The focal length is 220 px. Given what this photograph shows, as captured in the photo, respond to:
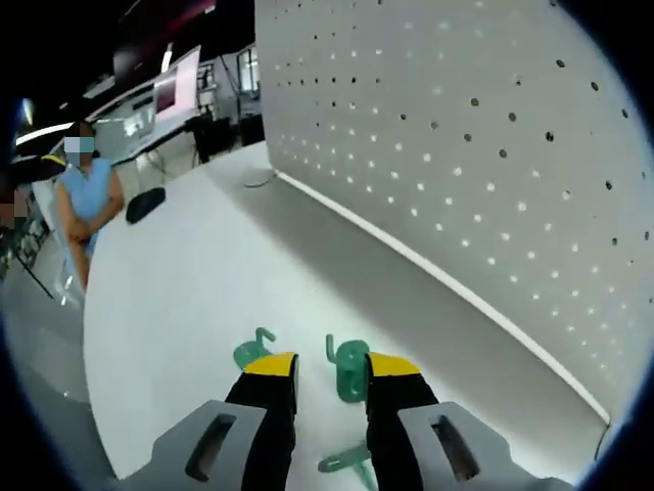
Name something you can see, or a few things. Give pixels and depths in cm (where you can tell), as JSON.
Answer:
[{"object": "white table", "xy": [185, 297], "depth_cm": 17.7}, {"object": "green hook", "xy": [349, 371]}, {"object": "white perforated mounting plate", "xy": [470, 153], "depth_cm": 11.1}]

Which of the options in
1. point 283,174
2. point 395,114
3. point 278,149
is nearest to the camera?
point 395,114

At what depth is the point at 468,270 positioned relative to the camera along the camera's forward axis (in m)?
0.16

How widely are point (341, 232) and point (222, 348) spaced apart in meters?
0.16

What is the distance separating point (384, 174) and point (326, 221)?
9.2cm

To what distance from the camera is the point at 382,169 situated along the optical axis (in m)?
0.18

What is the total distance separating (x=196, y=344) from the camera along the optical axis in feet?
0.47

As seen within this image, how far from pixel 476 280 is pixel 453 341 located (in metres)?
0.06

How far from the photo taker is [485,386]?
111mm

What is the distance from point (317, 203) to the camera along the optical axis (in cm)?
27.5

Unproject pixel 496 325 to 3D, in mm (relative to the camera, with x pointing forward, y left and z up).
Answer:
(146, -149, -65)

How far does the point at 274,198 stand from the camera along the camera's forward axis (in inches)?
11.29

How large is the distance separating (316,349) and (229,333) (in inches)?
2.83

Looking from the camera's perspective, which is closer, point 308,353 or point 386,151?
point 308,353

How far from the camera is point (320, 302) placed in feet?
0.57

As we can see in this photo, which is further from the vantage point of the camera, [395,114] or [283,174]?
[283,174]

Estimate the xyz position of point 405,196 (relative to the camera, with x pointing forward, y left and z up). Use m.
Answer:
(0.176, -0.064, 0.049)

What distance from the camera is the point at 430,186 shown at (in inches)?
5.94
